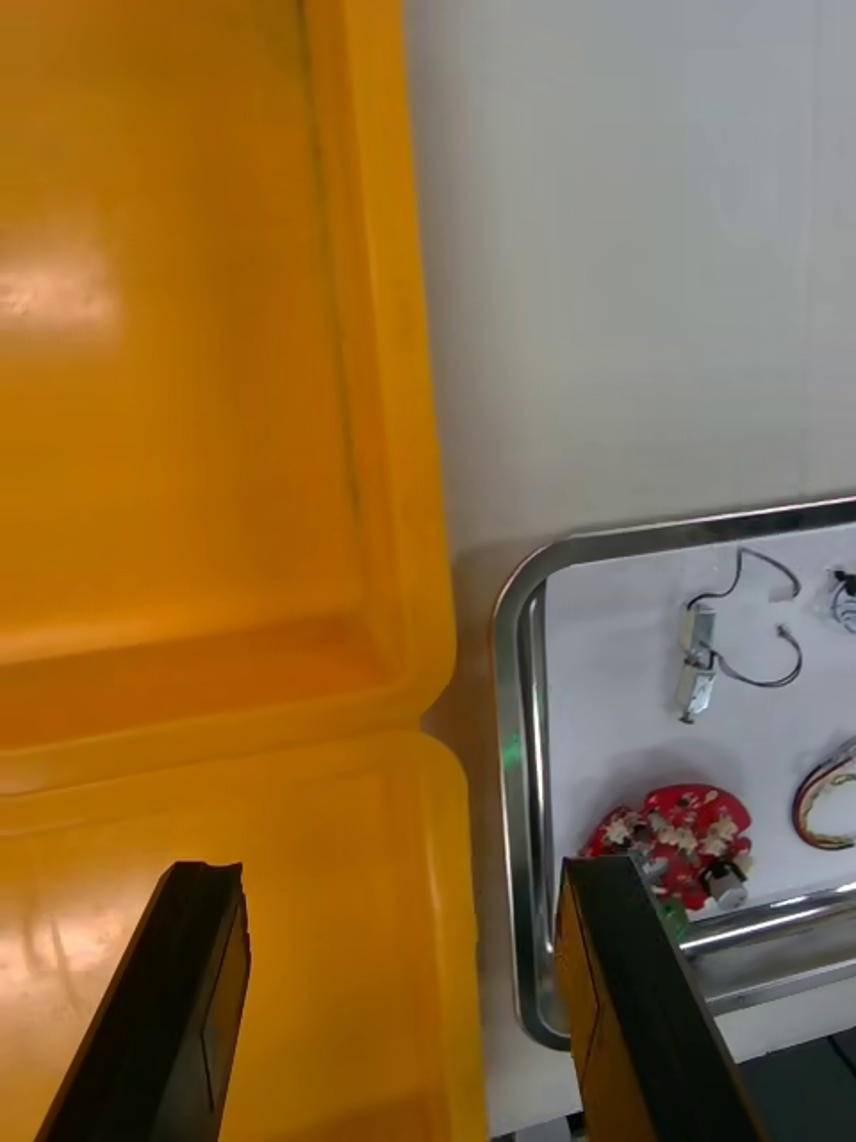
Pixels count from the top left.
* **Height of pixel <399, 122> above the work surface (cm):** 7
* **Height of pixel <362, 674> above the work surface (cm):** 5
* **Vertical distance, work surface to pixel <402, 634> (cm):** 7
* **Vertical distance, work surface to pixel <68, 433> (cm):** 0
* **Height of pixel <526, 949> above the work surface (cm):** 3
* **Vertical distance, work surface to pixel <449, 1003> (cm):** 7
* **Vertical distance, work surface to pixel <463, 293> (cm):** 0
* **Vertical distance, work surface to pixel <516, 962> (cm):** 3
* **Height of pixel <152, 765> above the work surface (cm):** 7
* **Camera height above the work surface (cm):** 28
